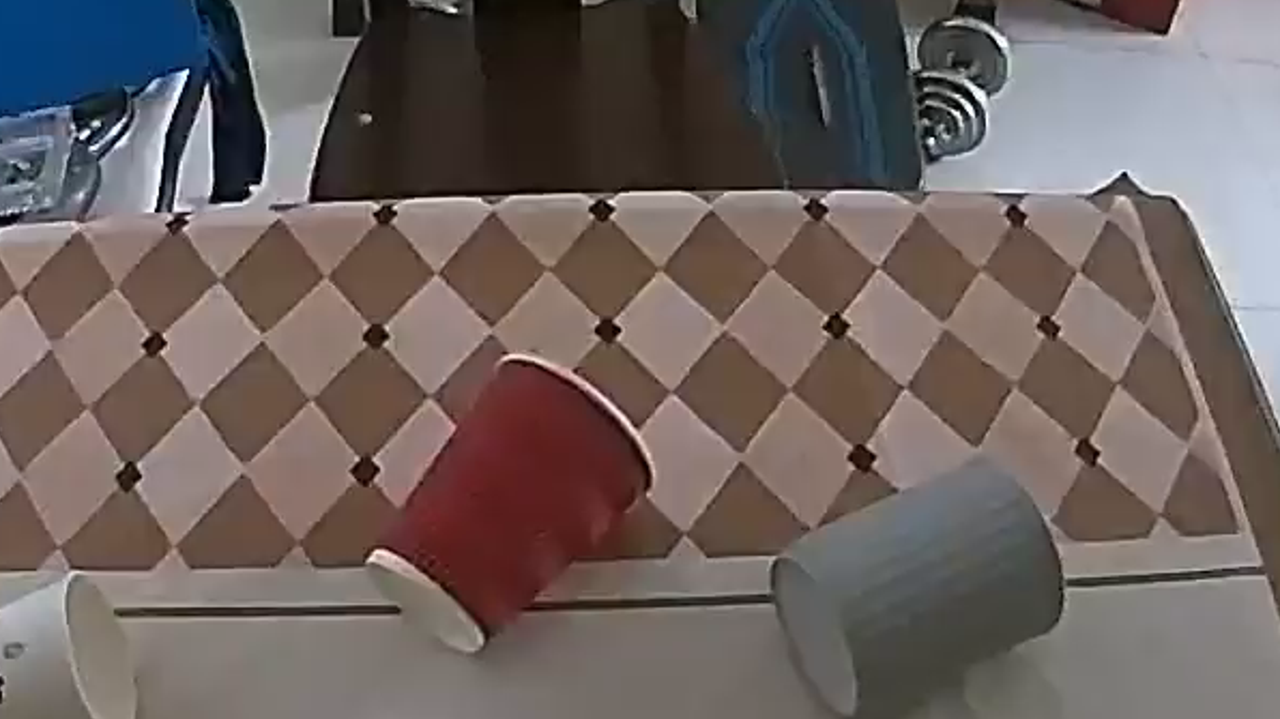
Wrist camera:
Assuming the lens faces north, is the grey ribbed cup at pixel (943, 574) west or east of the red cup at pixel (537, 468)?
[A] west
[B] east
[B]

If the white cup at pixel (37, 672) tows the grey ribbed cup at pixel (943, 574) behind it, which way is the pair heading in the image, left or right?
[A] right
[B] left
[B]

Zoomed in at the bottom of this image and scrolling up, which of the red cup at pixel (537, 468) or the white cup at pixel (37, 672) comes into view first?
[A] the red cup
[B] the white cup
[B]

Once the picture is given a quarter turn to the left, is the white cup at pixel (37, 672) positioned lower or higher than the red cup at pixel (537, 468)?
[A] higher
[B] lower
[B]

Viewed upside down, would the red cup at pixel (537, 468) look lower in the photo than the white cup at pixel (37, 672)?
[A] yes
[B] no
[A]

